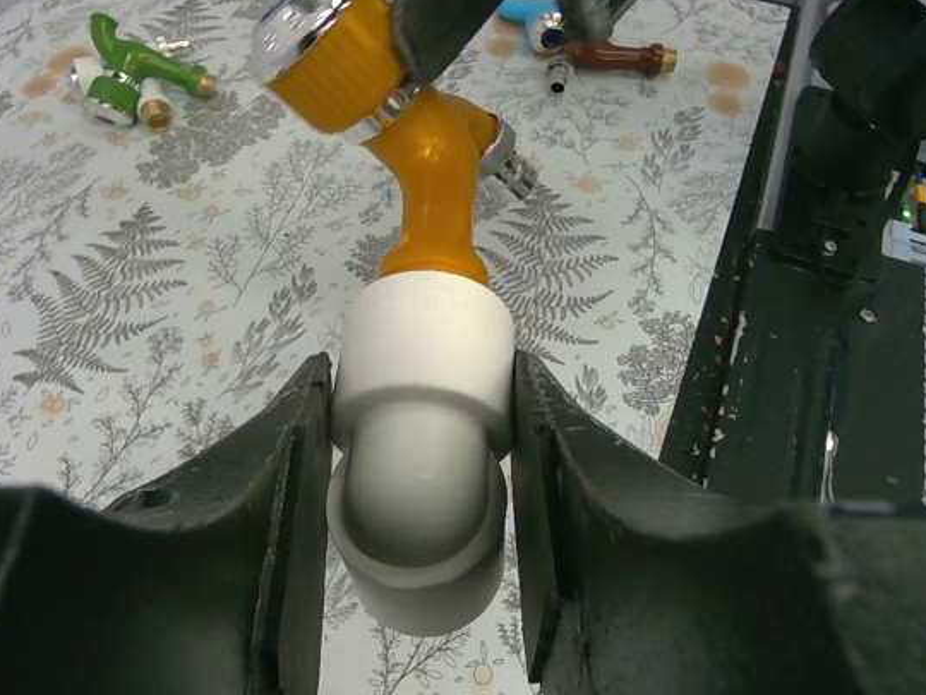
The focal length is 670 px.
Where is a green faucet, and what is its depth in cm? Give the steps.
Position in the image: (131, 60)
Opposite edges: (116, 122), (155, 51)
Size in pixels = sqrt((155 - 116)**2 + (122 - 51)**2) = 81 px
Physical size ~ 6.8 cm
Depth = focal length * physical size / size in pixels = 670 * 6.8 / 81 = 56.2 cm
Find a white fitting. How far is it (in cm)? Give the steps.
Position in the image: (420, 404)
Opposite edges: (412, 634), (427, 272)
Size in pixels = sqrt((427 - 412)**2 + (634 - 272)**2) = 362 px
Physical size ~ 6.8 cm
Depth = focal length * physical size / size in pixels = 670 * 6.8 / 362 = 12.6 cm
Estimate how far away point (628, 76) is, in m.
0.589
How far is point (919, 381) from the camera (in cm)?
40.5
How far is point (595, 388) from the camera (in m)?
0.411
